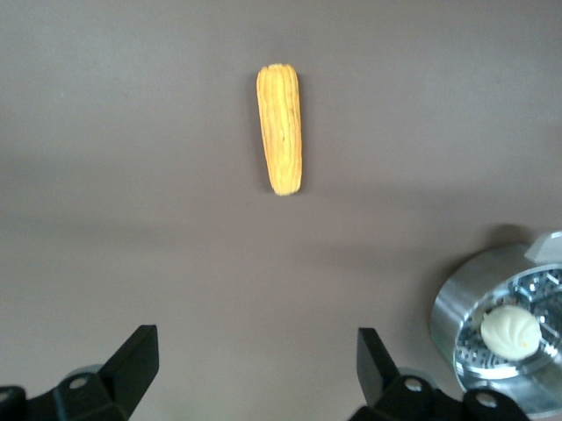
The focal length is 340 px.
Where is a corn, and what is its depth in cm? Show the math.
Location: (281, 129)
Edges: (275, 64), (288, 195)
Size in pixels = sqrt((288 - 275)^2 + (195 - 64)^2) = 132 px
Real size: about 15.8 cm
Depth = focal length * real size / size in pixels = 340 * 15.8 / 132 = 40.7 cm
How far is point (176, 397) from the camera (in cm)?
56.8
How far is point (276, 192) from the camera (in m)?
0.470
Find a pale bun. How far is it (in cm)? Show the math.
Location: (509, 331)
Edges: (485, 344), (537, 321)
Size in pixels = sqrt((537 - 485)^2 + (344 - 321)^2) = 57 px
Real size: about 7.9 cm
Depth = focal length * real size / size in pixels = 340 * 7.9 / 57 = 47.1 cm
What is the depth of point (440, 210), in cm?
48.1
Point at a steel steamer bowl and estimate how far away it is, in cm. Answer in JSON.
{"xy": [457, 317], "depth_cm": 45.6}
